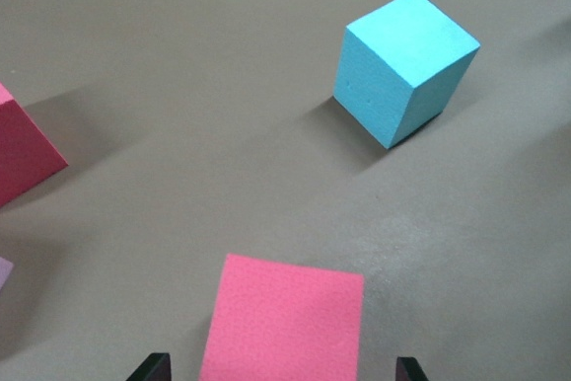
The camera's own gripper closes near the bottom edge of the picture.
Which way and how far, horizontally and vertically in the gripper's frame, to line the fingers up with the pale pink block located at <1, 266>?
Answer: In the gripper's own frame, pointing the fingers straight at the pale pink block located at <1, 266> calls for a shift of 0.154 m to the left and 0.040 m up.
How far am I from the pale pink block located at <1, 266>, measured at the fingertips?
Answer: The pale pink block located at <1, 266> is 0.165 m away.
